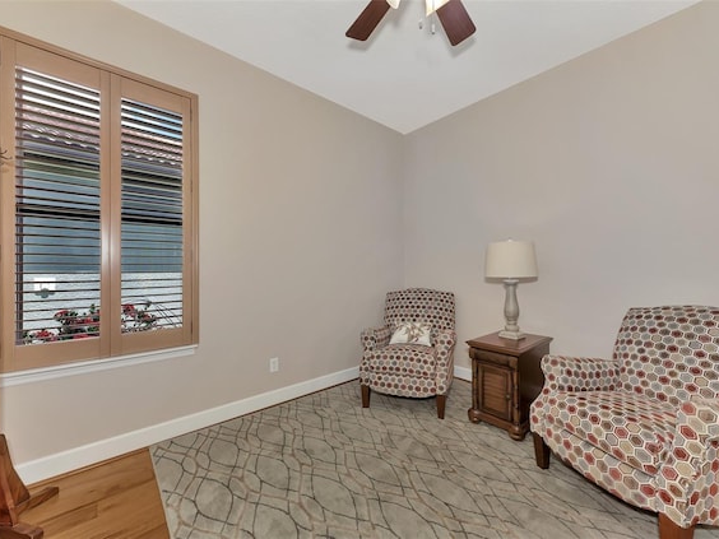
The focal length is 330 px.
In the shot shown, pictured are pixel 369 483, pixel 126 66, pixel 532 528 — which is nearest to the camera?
pixel 532 528

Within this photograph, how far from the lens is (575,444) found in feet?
5.37

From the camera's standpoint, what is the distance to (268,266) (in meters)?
2.93

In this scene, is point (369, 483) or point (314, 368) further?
point (314, 368)

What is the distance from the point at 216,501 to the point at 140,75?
2.68 m

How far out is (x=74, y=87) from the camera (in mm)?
2096

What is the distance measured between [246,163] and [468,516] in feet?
9.24

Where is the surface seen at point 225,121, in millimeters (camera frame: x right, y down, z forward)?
(-1056, -1172, 2685)

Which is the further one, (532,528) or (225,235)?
(225,235)

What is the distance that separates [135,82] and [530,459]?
3.58 m

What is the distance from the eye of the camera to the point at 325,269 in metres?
3.34

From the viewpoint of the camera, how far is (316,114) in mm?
3256

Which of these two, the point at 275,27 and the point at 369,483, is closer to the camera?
the point at 369,483

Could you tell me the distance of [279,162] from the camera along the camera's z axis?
298 centimetres

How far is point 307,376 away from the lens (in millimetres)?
3194

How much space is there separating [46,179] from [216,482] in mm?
1995

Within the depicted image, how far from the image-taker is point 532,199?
2924mm

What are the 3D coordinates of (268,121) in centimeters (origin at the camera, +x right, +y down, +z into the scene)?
(-78, -128, 292)

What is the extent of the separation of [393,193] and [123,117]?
262cm

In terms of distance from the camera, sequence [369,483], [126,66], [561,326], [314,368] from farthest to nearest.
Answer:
[314,368] > [561,326] > [126,66] > [369,483]

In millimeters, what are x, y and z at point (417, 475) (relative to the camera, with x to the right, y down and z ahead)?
(347, 1214, 1933)

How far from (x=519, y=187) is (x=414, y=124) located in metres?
1.52

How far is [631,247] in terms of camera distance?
235 centimetres
